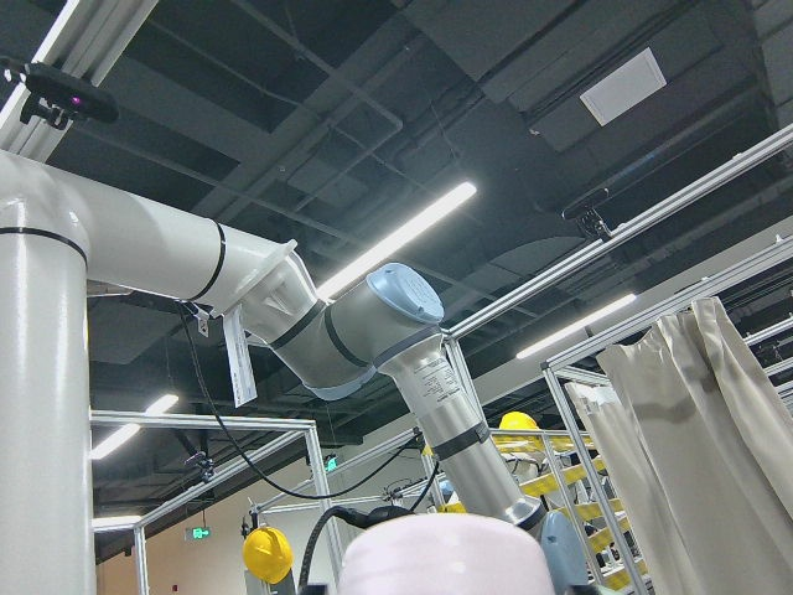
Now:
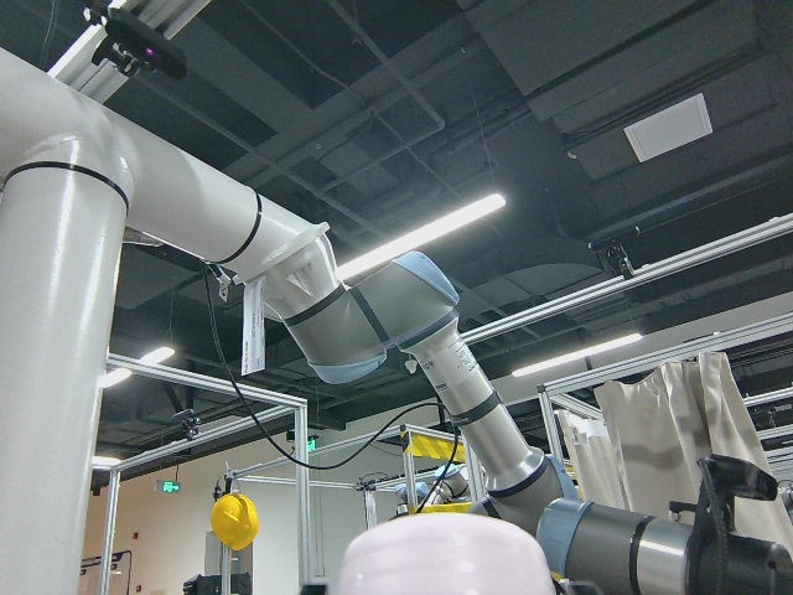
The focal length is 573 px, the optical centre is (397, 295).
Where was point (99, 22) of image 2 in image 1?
[20, 80]
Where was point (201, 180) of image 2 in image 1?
[157, 220]
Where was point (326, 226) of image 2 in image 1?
[294, 243]
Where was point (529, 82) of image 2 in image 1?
[478, 67]
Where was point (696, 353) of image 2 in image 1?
[689, 302]
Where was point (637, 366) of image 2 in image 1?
[634, 325]
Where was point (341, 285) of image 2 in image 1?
[320, 300]
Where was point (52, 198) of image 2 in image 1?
[6, 265]
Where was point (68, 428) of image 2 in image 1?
[61, 494]
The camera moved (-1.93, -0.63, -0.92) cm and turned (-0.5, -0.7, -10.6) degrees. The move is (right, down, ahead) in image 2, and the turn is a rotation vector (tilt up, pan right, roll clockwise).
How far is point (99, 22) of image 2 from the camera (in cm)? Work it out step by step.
Same point in image 1: (20, 80)
Lens distortion: small
Without the rotation = (20, 80) rotated by (0.5, 0.7, 10.6) degrees = (75, 11)
Parallax in x = 75 - 99 = -24 px
Pixels from centre = 75 - 397 = -322 px
Depth = (focal length × move right - pixels from centre × move ahead) / parallax = (573 × (-1.93) - (-322) × (-0.92)) / (-24) = (-1105.89 - 296.24) / (-24) = -1402.13 / (-24) = 58.4 cm
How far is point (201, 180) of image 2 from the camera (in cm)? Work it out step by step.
Same point in image 1: (157, 220)
Lens distortion: small
Without the rotation = (157, 220) rotated by (0.5, 0.7, 10.6) degrees = (183, 173)
Parallax in x = 183 - 201 = -18 px
Pixels from centre = 183 - 397 = -214 px
Depth = (focal length × move right - pixels from centre × move ahead) / parallax = (573 × (-1.93) - (-214) × (-0.92)) / (-18) = (-1105.89 - 196.88) / (-18) = -1302.77 / (-18) = 72.4 cm
